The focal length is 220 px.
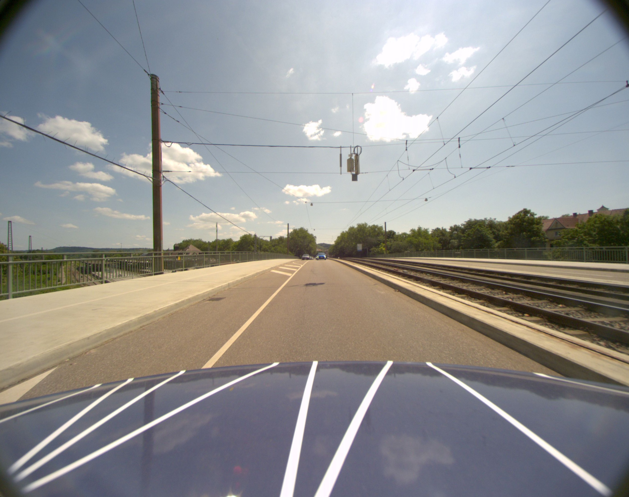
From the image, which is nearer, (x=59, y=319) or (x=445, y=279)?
(x=59, y=319)

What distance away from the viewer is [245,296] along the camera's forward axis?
8253 mm

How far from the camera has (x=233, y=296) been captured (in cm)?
827

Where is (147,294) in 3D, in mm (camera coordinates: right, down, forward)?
(-5558, 1451, 7291)

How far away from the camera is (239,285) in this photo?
10641mm

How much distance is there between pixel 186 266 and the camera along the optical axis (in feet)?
46.1

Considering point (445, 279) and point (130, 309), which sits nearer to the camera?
point (130, 309)

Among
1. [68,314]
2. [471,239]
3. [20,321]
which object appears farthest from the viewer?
[471,239]

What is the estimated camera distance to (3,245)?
5117 centimetres

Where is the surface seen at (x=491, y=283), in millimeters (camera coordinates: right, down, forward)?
(6375, 1162, 8034)

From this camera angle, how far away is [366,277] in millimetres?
12311

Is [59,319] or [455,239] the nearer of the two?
[59,319]

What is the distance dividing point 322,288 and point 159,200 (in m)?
10.6

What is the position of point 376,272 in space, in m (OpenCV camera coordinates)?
(3.46, 1.21, 12.51)

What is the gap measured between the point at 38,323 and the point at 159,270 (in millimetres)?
7789

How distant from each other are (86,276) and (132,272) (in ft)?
6.41

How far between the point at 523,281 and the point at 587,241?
152 ft

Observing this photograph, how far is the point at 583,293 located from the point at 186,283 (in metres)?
13.5

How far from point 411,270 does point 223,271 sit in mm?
12201

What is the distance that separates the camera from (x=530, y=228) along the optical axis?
155ft

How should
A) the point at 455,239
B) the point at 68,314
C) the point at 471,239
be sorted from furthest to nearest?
1. the point at 455,239
2. the point at 471,239
3. the point at 68,314

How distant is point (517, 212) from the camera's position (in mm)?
51014

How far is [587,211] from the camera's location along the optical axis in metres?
50.3
